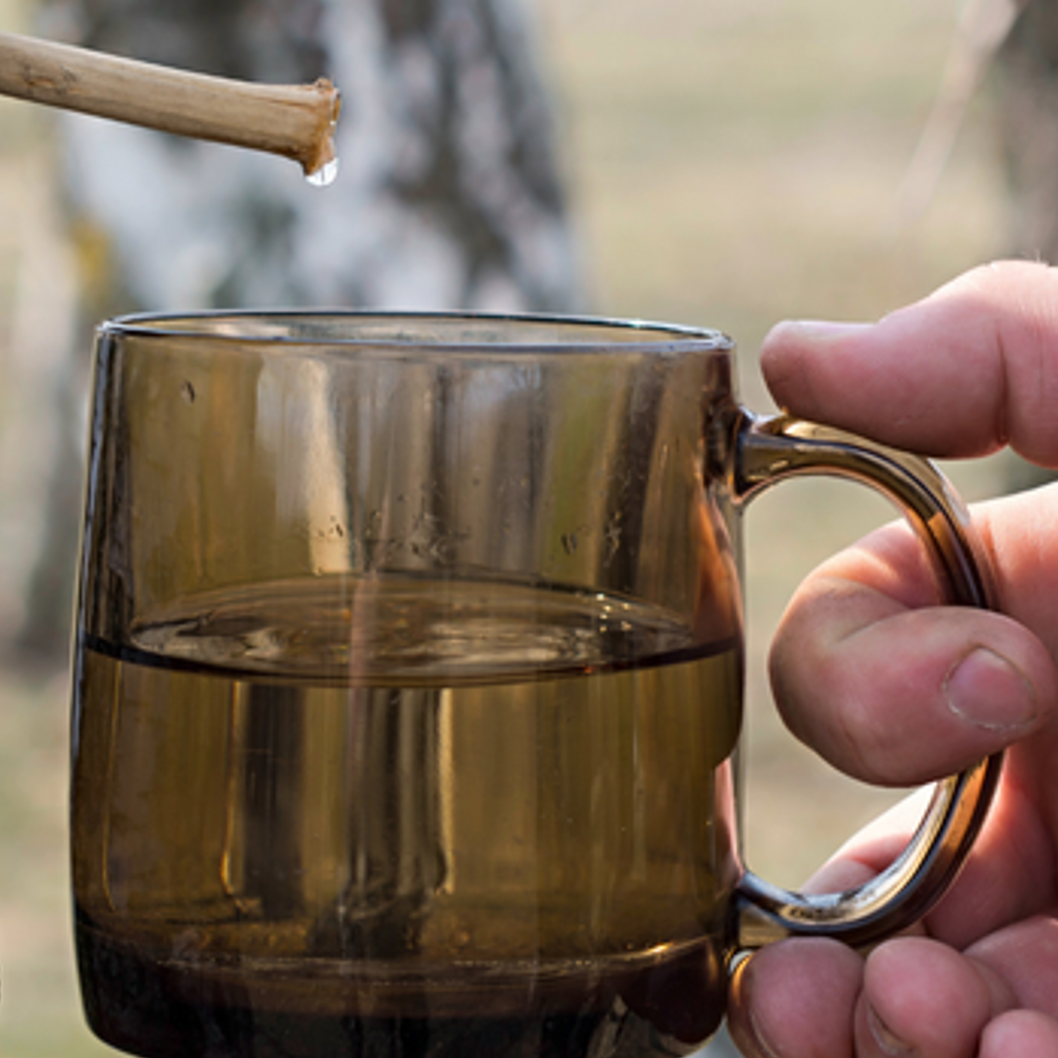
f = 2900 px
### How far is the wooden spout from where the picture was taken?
33.1 centimetres.

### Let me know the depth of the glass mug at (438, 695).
32.7 centimetres.

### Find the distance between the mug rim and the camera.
38.0 centimetres.

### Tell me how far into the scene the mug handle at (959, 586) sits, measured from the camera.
38.9 centimetres.

